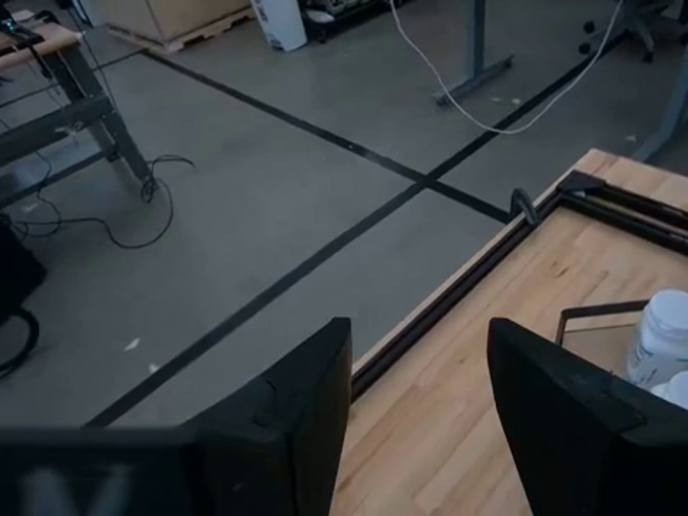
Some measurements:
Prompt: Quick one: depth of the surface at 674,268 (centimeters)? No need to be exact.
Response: 63cm

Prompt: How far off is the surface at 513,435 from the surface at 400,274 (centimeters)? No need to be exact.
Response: 181cm

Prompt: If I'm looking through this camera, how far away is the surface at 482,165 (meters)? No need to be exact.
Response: 2.35m

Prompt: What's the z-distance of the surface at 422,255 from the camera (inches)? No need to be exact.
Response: 77in

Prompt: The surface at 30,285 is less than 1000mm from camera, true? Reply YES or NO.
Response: NO

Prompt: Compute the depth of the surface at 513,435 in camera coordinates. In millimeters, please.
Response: 89mm

